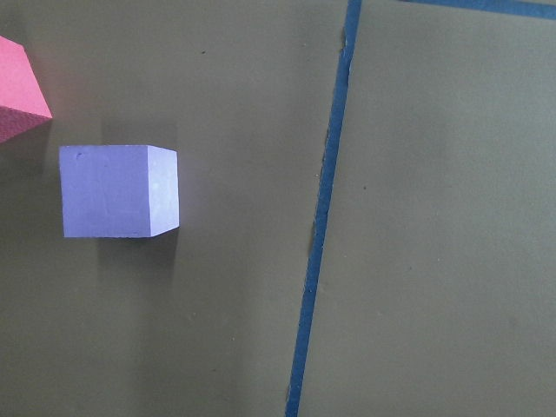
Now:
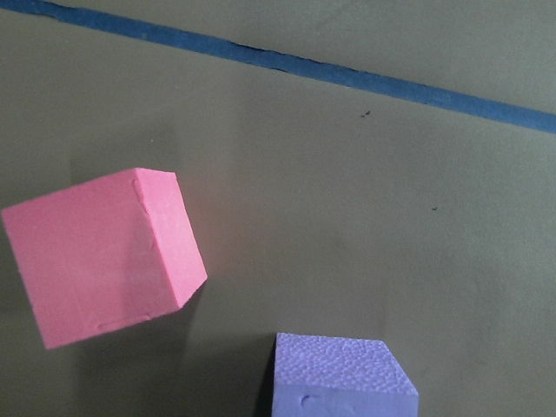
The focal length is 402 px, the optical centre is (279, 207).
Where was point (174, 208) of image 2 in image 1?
[13, 61]
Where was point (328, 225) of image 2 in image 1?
[132, 72]
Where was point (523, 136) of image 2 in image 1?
out of view
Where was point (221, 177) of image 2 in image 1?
[56, 46]
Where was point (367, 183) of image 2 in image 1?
[155, 39]
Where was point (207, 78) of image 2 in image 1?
out of view
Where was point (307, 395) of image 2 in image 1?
[79, 153]
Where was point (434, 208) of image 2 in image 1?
[204, 52]
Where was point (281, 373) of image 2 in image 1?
[70, 147]
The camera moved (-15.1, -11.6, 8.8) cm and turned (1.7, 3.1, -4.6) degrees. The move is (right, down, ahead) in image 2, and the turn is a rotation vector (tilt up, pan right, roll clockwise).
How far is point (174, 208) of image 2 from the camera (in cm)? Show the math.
Match in image 1: (13, 61)
Lens distortion: small
With the camera's turn undone = (13, 61) rotated by (-1.7, -3.1, 4.6) degrees = (-4, 47)
Parallax in x = -4 - 174 = -178 px
Pixels from centre = -4 - 279 = -283 px
Depth = (focal length * move right - pixels from centre * move ahead) / parallax = (402 * (-15.1) - (-283) * 8.8) / (-178) = (-6070.2 - (-2490.4)) / (-178) = -3579.8 / (-178) = 20.1 cm
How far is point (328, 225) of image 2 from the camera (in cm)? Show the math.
Match in image 1: (132, 72)
Lens distortion: small
With the camera's turn undone = (132, 72) rotated by (-1.7, -3.1, 4.6) degrees = (120, 70)
Parallax in x = 120 - 328 = -208 px
Pixels from centre = 120 - 279 = -159 px
Depth = (focal length * move right - pixels from centre * move ahead) / parallax = (402 * (-15.1) - (-159) * 8.8) / (-208) = (-6070.2 - (-1399.2)) / (-208) = -4671 / (-208) = 22.5 cm
